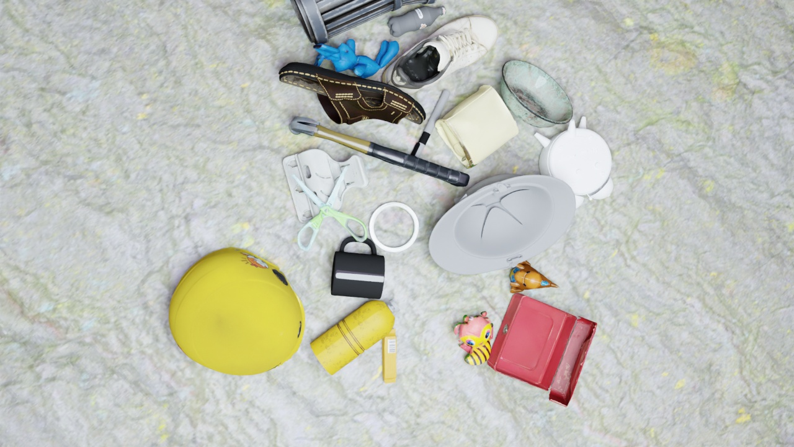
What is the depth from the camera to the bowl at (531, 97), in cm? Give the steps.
Opposite edges: (504, 63), (565, 123)
Real size across the view ~ 15.8 cm
Apparent size = sqrt((565 - 504)**2 + (123 - 63)**2) = 86 px
Focal length ~ 570 px
Distance from the camera = focal length * real size / apparent size = 570 * 15.8 / 86 = 104.7 cm
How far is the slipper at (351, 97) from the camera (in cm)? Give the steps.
Opposite edges: (279, 80), (425, 116)
Real size across the view ~ 26.3 cm
Apparent size = sqrt((425 - 279)**2 + (116 - 80)**2) = 150 px
Distance from the camera = focal length * real size / apparent size = 570 * 26.3 / 150 = 99.9 cm
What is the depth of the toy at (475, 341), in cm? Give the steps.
Opposite edges: (481, 312), (480, 364)
Real size across the view ~ 9.7 cm
Apparent size = sqrt((481 - 480)**2 + (364 - 312)**2) = 52 px
Distance from the camera = focal length * real size / apparent size = 570 * 9.7 / 52 = 106.3 cm
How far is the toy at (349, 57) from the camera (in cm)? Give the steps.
Opposite edges: (314, 48), (398, 52)
Real size across the view ~ 14.9 cm
Apparent size = sqrt((398 - 314)**2 + (52 - 48)**2) = 84 px
Distance from the camera = focal length * real size / apparent size = 570 * 14.9 / 84 = 101.1 cm
